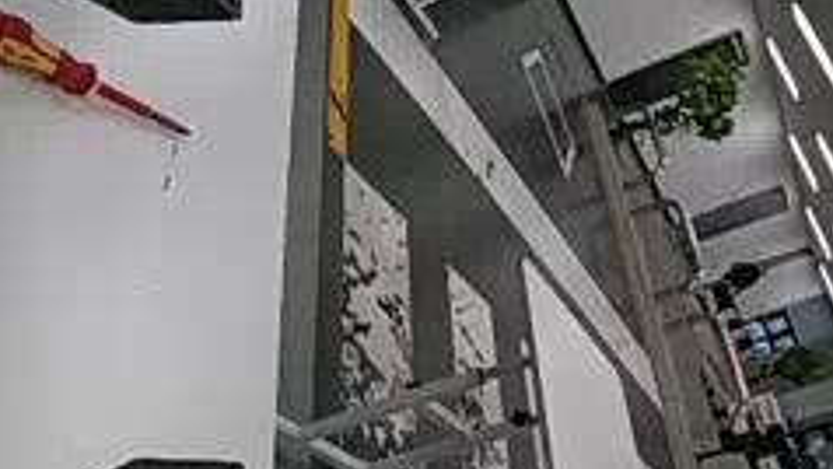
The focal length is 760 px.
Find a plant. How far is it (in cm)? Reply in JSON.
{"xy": [698, 113], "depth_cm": 889.8}
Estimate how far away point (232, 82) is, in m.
0.719
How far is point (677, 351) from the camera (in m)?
7.304
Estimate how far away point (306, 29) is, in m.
2.734
